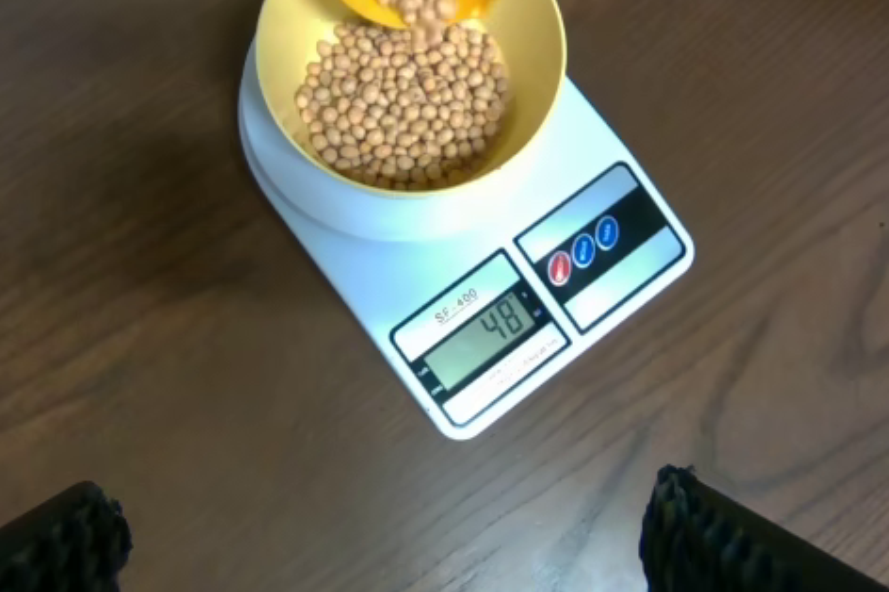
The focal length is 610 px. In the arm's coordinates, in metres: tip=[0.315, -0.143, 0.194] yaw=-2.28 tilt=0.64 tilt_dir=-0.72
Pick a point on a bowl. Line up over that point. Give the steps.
Bowl: pixel (302, 12)
Going straight down, the gripper lands at: (378, 446)
Offset right in the picture ≈ -0.033 m
Offset up in the picture ≈ 0.175 m
Picture right, in the arm's axes = (cos(yaw), sin(yaw)) = (cos(-2.28), sin(-2.28)) = (-0.651, -0.759)
Picture up, in the arm's axes = (-sin(yaw), cos(yaw)) = (0.759, -0.651)
Move = offset right · picture right + offset up · picture up = -0.033 · (-0.651, -0.759) + 0.175 · (0.759, -0.651) = (0.154, -0.089) m
Target = tip + move = (0.315, -0.143) + (0.154, -0.089) = (0.469, -0.232) m
Distance to move = √(0.154² + (-0.089)²) = 0.178 m
Lined up before the move (within 0.02 m)? 0.178 ≥ 0.02, so no
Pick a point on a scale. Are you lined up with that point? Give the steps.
Scale: pixel (486, 300)
Going straight down, the gripper lands at: (378, 446)
Offset right in the picture ≈ 0.049 m
Offset up in the picture ≈ 0.067 m
Picture right, in the arm's axes = (cos(yaw), sin(yaw)) = (cos(-2.28), sin(-2.28)) = (-0.651, -0.759)
Picture up, in the arm's axes = (-sin(yaw), cos(yaw)) = (0.759, -0.651)
Move = offset right · picture right + offset up · picture up = 0.049 · (-0.651, -0.759) + 0.067 · (0.759, -0.651) = (0.019, -0.081) m
Target = tip + move = (0.315, -0.143) + (0.019, -0.081) = (0.334, -0.224) m
Distance to move = √(0.019² + (-0.081)²) = 0.083 m
Lined up (within 0.02 m)? 0.083 ≥ 0.02, so no
